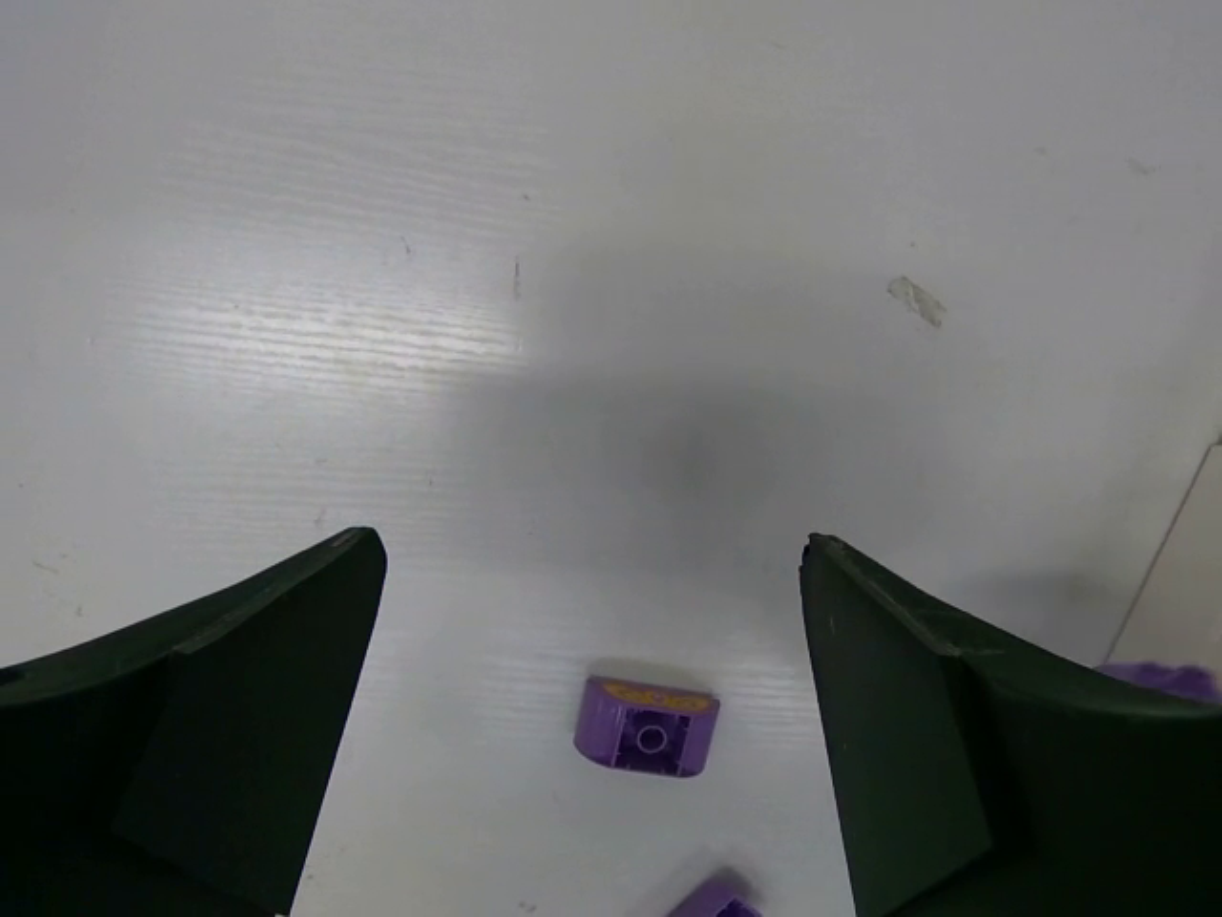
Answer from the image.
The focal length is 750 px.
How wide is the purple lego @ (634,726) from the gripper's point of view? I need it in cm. ~3.6 cm
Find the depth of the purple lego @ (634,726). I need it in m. ~0.329 m
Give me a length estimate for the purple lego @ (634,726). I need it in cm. ~5.9 cm
